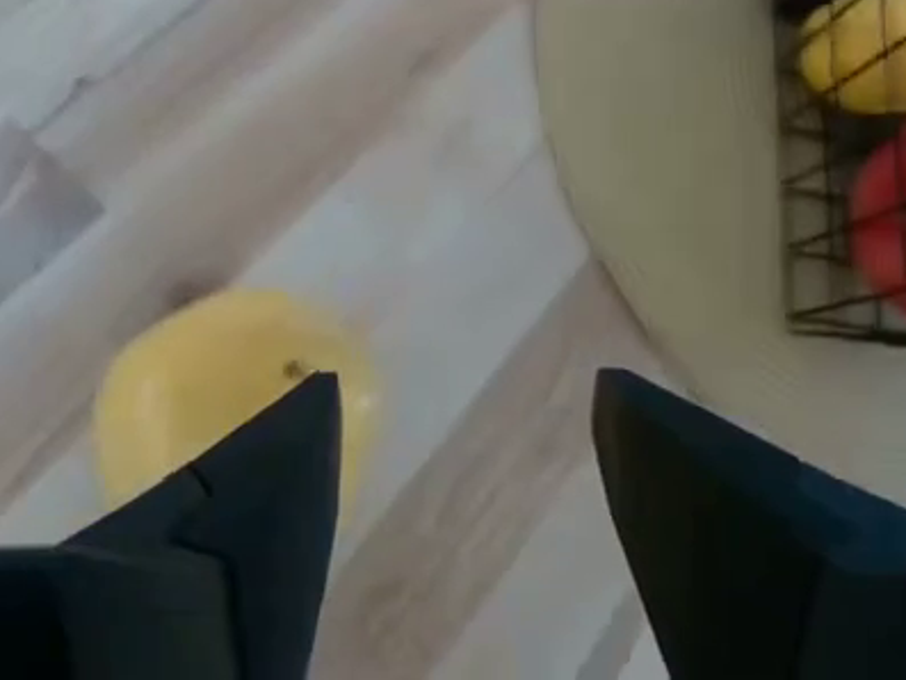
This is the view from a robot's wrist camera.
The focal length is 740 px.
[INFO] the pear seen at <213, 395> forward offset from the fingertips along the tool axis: 7.1 cm.
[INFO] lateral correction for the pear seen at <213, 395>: Left by 5.8 cm.
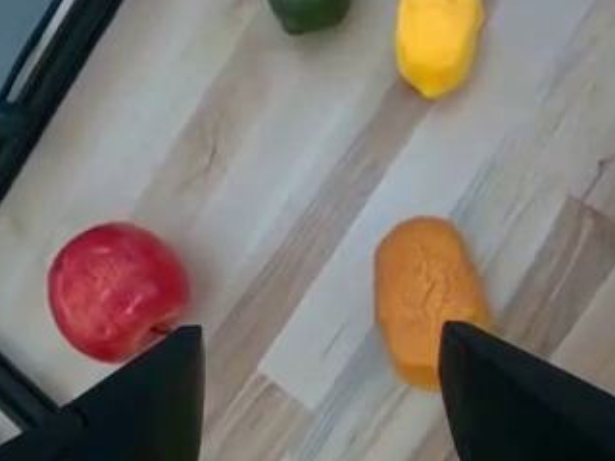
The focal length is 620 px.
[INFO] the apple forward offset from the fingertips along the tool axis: 21.9 cm.
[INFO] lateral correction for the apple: Left by 9.4 cm.
